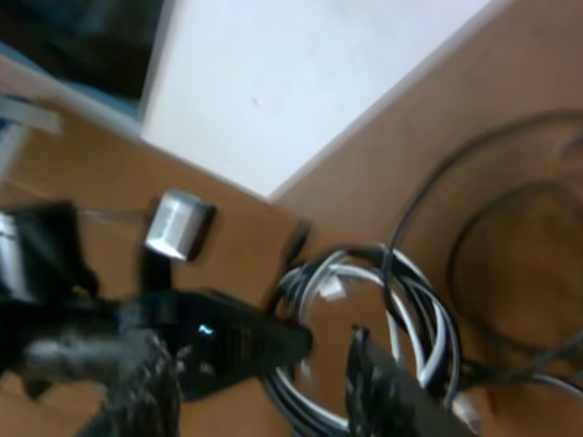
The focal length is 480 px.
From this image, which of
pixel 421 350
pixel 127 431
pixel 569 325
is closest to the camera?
pixel 127 431

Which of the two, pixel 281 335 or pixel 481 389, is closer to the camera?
pixel 281 335

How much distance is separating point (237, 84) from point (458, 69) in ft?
1.317

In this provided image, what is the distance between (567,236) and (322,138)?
0.602 meters

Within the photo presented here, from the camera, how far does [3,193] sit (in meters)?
0.963

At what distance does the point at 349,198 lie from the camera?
70.1 centimetres

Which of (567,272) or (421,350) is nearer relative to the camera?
(421,350)

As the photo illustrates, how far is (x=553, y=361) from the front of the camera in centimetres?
29.7

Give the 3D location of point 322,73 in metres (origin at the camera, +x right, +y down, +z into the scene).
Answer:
(0.047, -0.227, 0.744)

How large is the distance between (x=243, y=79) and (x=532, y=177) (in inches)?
22.03

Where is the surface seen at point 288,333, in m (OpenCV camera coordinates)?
(-0.002, 0.069, 0.288)

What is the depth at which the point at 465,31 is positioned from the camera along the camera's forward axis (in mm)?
589

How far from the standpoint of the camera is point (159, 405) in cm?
7.9

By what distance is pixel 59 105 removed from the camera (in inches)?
41.54

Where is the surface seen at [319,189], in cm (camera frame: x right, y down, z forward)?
(4.7, -5.2, 84.8)

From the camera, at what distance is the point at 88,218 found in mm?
1020

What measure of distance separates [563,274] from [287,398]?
0.628ft

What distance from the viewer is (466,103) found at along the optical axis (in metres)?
0.515

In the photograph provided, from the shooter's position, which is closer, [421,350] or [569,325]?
[421,350]

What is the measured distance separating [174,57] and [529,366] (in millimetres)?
734

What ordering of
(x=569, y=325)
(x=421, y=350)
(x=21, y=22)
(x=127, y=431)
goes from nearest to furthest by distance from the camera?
1. (x=127, y=431)
2. (x=421, y=350)
3. (x=569, y=325)
4. (x=21, y=22)

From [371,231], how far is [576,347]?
315 mm

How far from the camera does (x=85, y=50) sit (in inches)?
38.28
